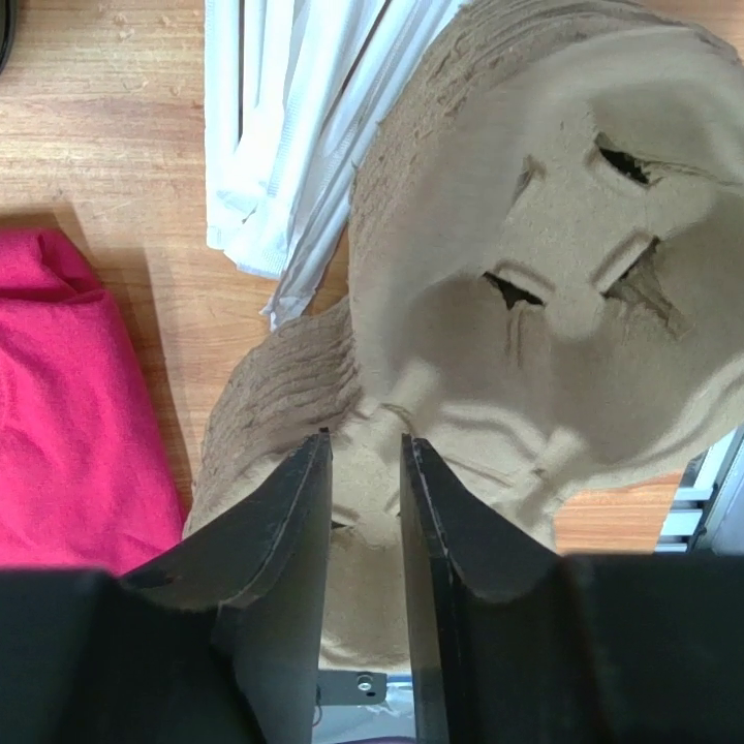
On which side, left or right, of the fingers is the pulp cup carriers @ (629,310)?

That's right.

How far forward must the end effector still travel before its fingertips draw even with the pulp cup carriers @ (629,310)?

I'd say 1.7 inches.

